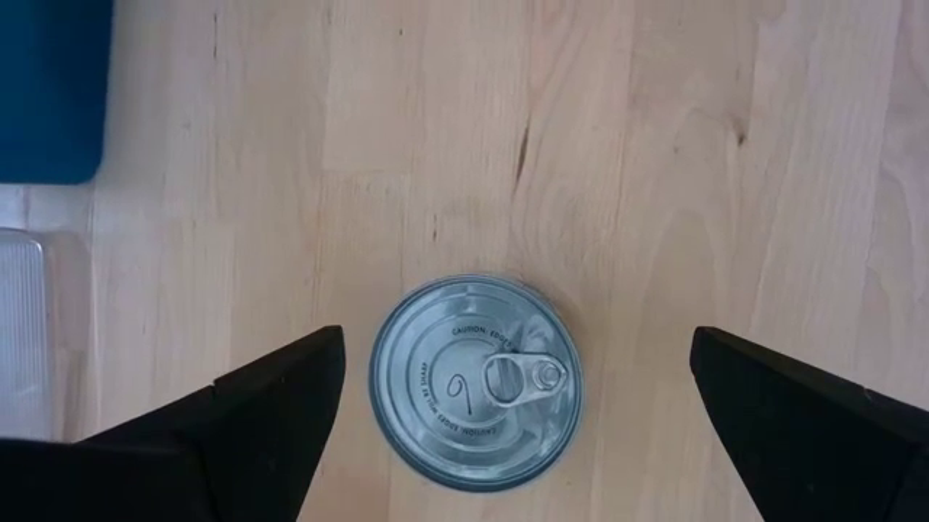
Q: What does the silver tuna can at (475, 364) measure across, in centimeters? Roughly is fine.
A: 8 centimeters.
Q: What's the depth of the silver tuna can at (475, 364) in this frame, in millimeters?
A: 177 millimeters.
